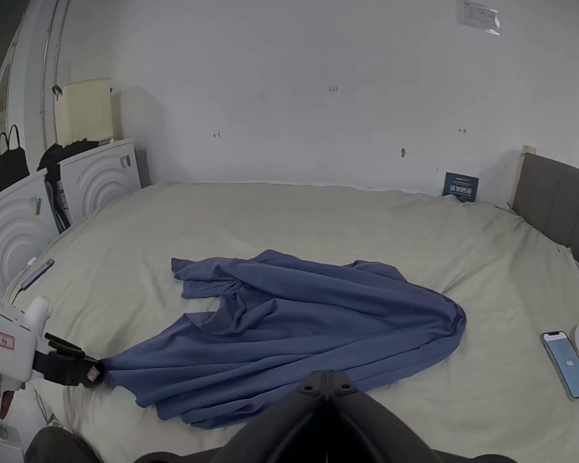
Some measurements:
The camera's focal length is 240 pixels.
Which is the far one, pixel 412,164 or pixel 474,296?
pixel 412,164
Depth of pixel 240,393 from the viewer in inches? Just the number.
9.5
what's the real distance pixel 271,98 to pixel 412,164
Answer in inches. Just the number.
30.3
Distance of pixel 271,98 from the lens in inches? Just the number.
45.2
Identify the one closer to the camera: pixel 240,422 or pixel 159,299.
pixel 240,422
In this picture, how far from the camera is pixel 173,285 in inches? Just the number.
18.3
